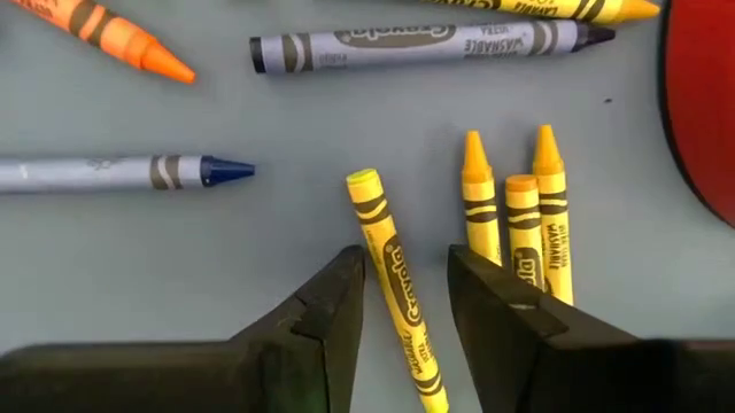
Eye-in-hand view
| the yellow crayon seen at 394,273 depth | 103 mm. |
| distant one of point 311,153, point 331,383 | Point 311,153. |
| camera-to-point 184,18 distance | 85 mm. |
